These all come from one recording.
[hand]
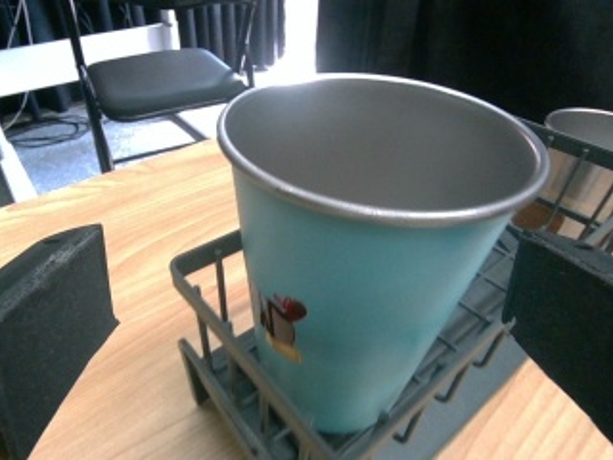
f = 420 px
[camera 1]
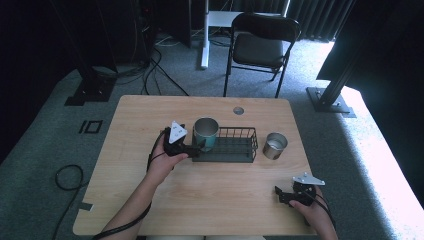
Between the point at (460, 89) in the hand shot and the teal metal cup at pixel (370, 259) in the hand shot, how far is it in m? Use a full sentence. In the real scene, the teal metal cup at pixel (370, 259) in the hand shot and the point at (460, 89) in the hand shot are separated by 1.44 m, point to point.
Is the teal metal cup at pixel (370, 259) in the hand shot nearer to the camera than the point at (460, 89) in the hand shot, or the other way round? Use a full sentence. Depth-wise, of the point at (460, 89) in the hand shot and the teal metal cup at pixel (370, 259) in the hand shot, the nearer is the teal metal cup at pixel (370, 259) in the hand shot.
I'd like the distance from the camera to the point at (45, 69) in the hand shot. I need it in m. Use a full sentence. The distance from the camera to the point at (45, 69) in the hand shot comes out to 1.41 m.
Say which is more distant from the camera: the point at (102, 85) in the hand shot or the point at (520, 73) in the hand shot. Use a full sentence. Given the point at (102, 85) in the hand shot and the point at (520, 73) in the hand shot, the farther one from the lens is the point at (520, 73) in the hand shot.
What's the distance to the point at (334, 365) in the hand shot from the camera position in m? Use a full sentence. The point at (334, 365) in the hand shot lies at roughly 0.12 m from the camera.
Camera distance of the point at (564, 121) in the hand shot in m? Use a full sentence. Relative to the camera, the point at (564, 121) in the hand shot sits at a depth of 0.33 m.
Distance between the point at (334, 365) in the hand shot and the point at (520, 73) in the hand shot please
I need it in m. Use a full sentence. The actual distance between the point at (334, 365) in the hand shot and the point at (520, 73) in the hand shot is close to 1.33 m.
